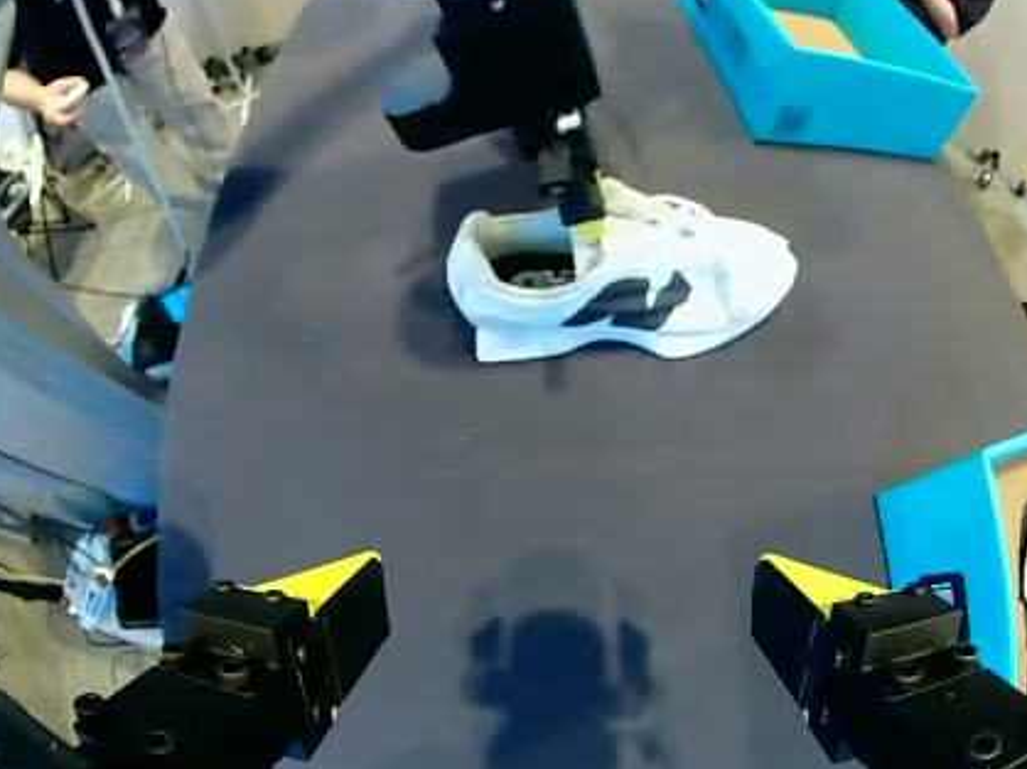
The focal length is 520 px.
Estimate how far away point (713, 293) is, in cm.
38.9
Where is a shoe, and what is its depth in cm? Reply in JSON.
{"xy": [689, 276], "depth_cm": 37.3}
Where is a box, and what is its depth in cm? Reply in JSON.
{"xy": [824, 60], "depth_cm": 41.6}
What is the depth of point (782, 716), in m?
0.318
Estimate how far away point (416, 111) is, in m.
0.225
